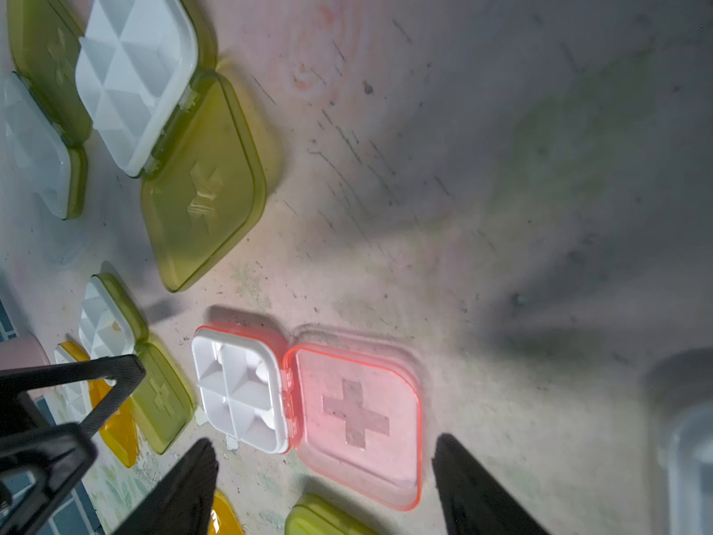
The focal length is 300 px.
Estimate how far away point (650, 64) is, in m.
0.075
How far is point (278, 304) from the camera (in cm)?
16.2
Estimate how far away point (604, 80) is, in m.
0.079
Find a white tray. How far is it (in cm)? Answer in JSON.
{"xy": [235, 361], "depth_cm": 16.6}
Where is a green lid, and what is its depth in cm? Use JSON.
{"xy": [315, 517], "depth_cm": 17.3}
